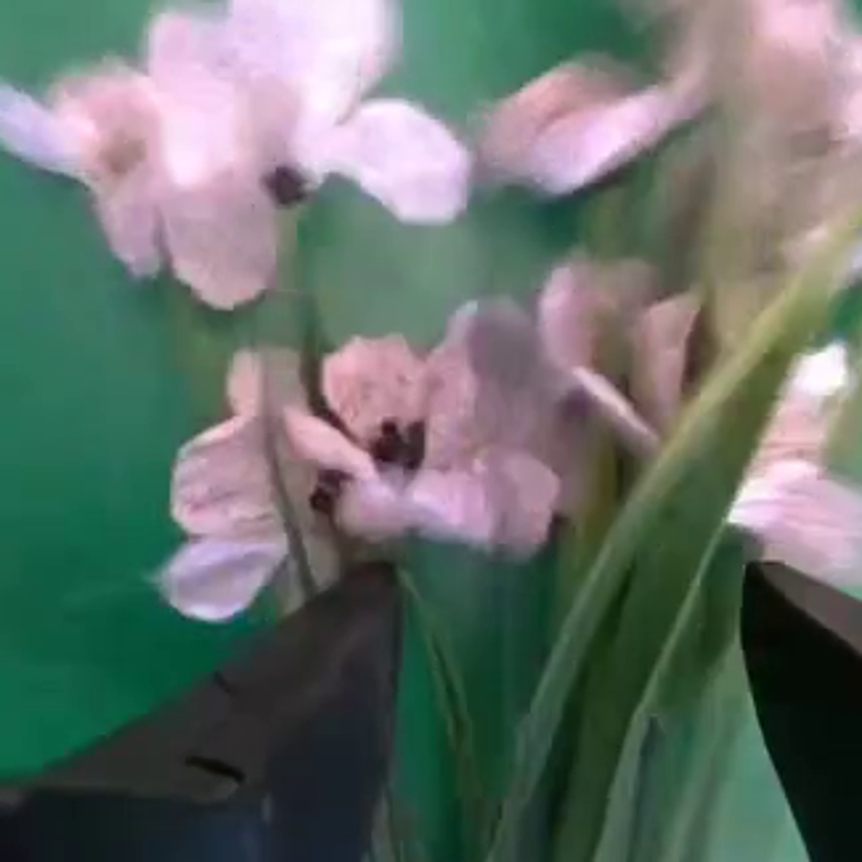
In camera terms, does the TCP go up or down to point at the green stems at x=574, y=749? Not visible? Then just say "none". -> down
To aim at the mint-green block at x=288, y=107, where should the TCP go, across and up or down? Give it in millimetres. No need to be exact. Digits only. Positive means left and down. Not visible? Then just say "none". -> none
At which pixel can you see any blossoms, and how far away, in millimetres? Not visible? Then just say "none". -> x=383, y=457, 107 millimeters
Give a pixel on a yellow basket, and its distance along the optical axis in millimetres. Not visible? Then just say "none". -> none
